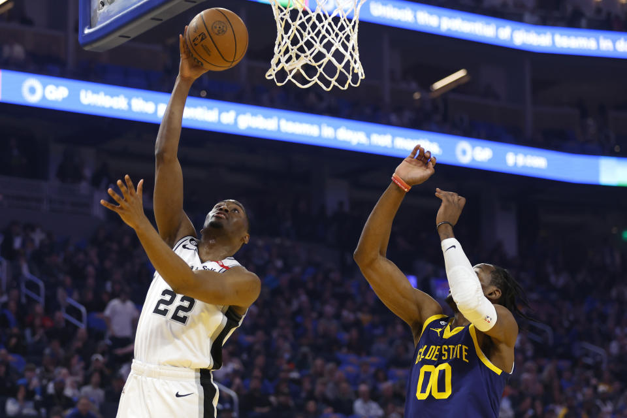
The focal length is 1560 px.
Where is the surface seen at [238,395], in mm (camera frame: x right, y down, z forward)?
(-883, 2203, 18460)

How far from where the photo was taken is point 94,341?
18387mm

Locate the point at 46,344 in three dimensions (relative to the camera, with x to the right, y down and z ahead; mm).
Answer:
(-3152, 1597, 18416)

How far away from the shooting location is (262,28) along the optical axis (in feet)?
114

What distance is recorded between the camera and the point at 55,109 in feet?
82.5

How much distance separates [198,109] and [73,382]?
444 inches

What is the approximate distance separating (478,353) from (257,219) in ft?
79.5

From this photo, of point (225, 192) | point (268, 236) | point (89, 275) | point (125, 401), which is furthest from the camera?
point (225, 192)

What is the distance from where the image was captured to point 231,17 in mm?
7349

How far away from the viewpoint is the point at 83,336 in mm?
18020

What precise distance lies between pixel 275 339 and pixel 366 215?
543 inches

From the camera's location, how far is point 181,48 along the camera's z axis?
6937 mm

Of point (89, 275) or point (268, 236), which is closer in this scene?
point (89, 275)

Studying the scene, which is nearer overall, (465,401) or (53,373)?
(465,401)

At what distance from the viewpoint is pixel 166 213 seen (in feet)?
22.5

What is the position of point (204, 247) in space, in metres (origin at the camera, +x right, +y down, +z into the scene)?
(-0.47, 0.16, 6.75)

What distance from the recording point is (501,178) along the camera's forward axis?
3342 centimetres

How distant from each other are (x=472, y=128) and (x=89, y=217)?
35.9 feet

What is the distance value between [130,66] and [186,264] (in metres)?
26.3

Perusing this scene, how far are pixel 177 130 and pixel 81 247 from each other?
1758cm

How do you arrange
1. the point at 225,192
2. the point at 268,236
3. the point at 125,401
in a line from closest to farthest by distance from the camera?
the point at 125,401
the point at 268,236
the point at 225,192

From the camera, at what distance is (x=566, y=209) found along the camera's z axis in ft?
138

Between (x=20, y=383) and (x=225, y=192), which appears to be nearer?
(x=20, y=383)
